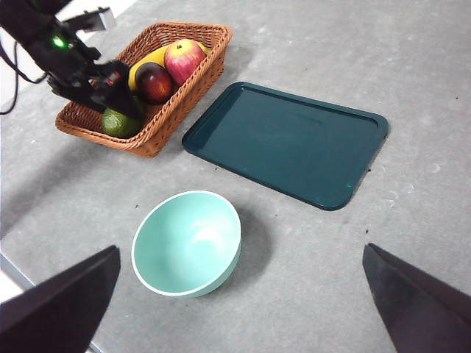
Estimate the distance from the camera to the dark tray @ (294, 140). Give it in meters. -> 0.465
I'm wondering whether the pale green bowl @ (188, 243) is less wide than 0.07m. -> no
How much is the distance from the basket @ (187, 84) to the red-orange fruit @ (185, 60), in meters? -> 0.056
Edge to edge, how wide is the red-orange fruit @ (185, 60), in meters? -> 0.069
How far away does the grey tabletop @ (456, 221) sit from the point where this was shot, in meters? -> 0.351
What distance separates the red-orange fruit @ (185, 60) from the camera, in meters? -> 0.536
